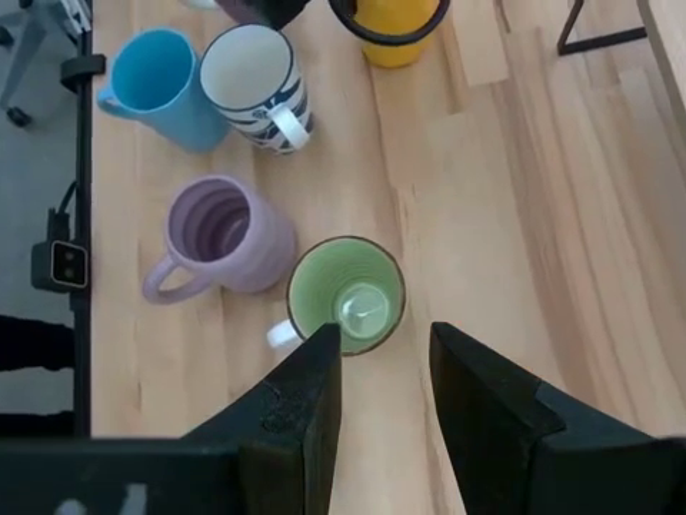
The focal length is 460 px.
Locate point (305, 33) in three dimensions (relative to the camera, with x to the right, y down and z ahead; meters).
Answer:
(-0.042, -0.251, 0.521)

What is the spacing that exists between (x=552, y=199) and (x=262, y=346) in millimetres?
306

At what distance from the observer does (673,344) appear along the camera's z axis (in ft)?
1.245

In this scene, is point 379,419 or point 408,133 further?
point 408,133

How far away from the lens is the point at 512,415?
64 millimetres

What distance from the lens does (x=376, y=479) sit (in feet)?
1.312

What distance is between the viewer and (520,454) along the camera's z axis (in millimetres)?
62

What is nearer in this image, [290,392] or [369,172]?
[290,392]

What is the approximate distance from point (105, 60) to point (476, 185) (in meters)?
0.469

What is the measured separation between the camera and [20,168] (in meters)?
1.620

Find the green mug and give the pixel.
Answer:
(346, 295)

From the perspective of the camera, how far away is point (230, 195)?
15.96 inches

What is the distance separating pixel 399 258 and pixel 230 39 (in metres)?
0.247

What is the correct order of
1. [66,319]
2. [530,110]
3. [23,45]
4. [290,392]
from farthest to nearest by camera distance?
1. [23,45]
2. [66,319]
3. [530,110]
4. [290,392]

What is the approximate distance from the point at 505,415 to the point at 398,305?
26.3 cm

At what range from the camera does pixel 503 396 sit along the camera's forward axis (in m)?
0.069

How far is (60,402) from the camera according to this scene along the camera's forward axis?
1.380m

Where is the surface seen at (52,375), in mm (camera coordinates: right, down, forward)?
(-887, 360, 1408)
